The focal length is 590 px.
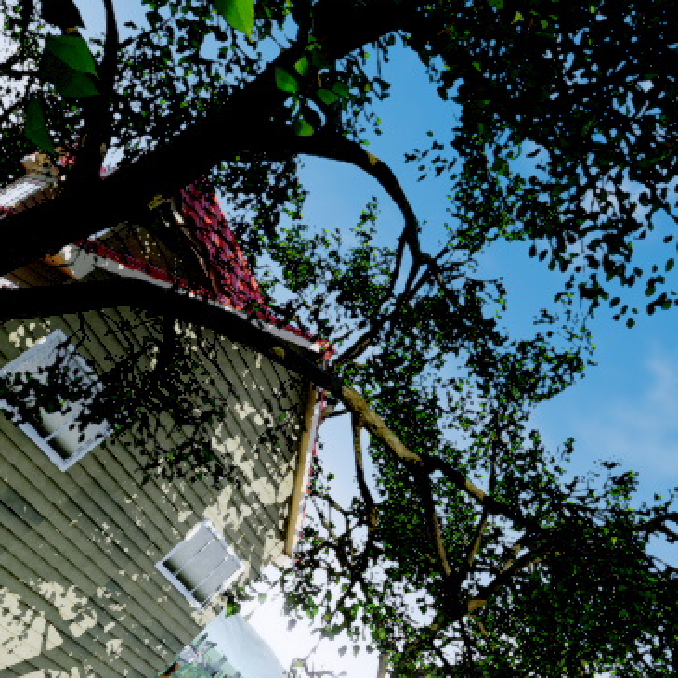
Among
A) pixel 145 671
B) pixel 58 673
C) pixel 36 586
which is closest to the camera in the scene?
pixel 36 586

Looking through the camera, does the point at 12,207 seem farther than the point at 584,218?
Yes

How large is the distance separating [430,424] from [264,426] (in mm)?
23505

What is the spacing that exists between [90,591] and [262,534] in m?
3.96

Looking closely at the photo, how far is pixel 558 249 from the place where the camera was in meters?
5.96

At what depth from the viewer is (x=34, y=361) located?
29.4ft

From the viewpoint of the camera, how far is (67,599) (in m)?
10.1

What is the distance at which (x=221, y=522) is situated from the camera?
12.1 meters

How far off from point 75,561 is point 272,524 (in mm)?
4485

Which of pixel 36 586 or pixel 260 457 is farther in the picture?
pixel 260 457

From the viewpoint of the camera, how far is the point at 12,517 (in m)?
9.16

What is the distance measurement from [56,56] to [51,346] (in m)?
8.23

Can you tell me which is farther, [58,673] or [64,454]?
[58,673]

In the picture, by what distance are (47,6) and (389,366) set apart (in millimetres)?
9527

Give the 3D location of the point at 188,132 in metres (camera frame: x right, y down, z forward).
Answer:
(-1.22, -1.59, 5.07)

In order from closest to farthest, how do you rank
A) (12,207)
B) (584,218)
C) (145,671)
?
(584,218) < (145,671) < (12,207)

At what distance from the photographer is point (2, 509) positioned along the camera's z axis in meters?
9.03

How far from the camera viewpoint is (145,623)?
11.4 m

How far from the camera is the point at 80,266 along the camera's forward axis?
8831mm

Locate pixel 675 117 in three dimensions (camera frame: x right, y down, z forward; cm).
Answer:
(189, -120, 368)

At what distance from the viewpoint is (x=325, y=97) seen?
153 inches

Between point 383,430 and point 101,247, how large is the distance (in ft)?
19.0

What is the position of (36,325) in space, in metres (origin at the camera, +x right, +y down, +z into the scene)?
(-4.51, -0.12, 8.84)
